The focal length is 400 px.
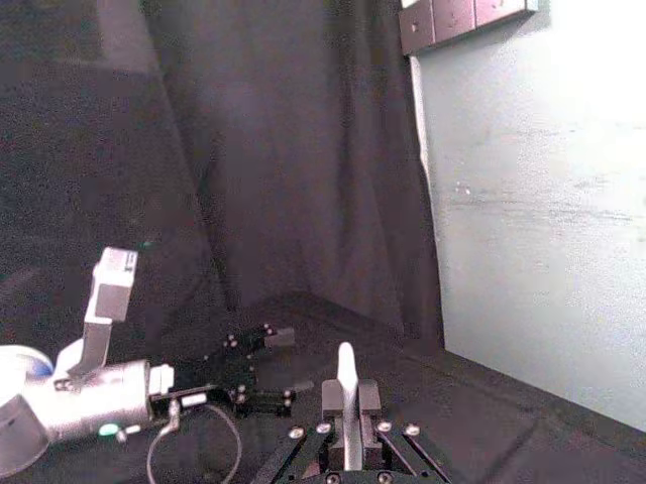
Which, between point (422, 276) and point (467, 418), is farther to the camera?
point (422, 276)

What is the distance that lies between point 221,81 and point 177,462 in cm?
63.3

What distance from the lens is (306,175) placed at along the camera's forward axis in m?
0.857

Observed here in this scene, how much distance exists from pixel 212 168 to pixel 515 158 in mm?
571

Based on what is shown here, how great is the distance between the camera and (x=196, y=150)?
0.757 m

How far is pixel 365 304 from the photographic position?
951 millimetres

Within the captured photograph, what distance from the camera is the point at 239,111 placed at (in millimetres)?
778

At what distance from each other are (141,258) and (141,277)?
0.124ft

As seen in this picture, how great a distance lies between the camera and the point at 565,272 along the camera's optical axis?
0.700 meters

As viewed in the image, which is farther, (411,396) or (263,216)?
(263,216)

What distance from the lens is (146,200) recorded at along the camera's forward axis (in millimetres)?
732

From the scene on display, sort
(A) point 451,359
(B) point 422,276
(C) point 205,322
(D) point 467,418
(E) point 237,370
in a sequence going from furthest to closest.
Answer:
(B) point 422,276 > (C) point 205,322 > (A) point 451,359 > (D) point 467,418 > (E) point 237,370

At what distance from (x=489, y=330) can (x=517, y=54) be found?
550 mm

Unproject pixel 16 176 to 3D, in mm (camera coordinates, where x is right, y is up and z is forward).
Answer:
(-494, 106, 636)

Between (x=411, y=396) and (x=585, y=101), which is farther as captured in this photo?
(x=585, y=101)

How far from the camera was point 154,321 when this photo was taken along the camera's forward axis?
2.574 ft

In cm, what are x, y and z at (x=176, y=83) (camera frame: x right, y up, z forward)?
(-26.4, 28.8, 71.4)

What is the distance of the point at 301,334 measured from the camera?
703 millimetres

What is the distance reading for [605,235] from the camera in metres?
0.634

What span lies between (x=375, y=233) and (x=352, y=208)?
8.0 centimetres

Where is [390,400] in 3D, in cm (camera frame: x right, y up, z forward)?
(8.4, -19.7, 49.3)

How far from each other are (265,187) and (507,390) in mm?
579

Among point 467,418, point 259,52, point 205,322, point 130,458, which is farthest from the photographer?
point 205,322
